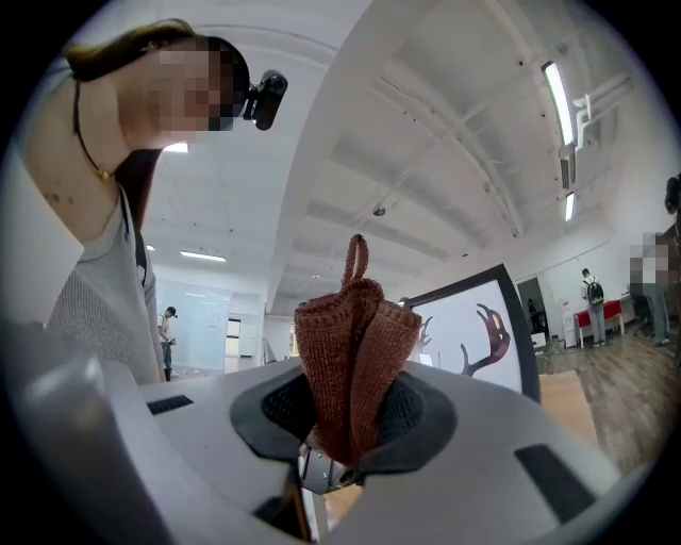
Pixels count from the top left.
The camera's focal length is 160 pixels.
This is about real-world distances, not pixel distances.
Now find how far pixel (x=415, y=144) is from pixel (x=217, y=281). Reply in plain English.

The straight-line distance between pixel (x=217, y=281) and pixel (x=415, y=144) is 6.63 meters.

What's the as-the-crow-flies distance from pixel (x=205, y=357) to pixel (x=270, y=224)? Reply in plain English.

As the crow flies, pixel (x=205, y=357) to pixel (x=270, y=224) is 4.54 meters.

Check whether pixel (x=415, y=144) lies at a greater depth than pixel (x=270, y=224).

no

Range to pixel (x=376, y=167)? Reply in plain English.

The depth of pixel (x=376, y=167) is 2.45 meters.

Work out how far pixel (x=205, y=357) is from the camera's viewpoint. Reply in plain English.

Seen from the camera, pixel (x=205, y=357) lies at a depth of 3.73 meters.

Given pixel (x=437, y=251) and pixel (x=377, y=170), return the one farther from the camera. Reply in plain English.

Depth comparison of pixel (x=437, y=251) and pixel (x=377, y=170): the farther is pixel (x=437, y=251).

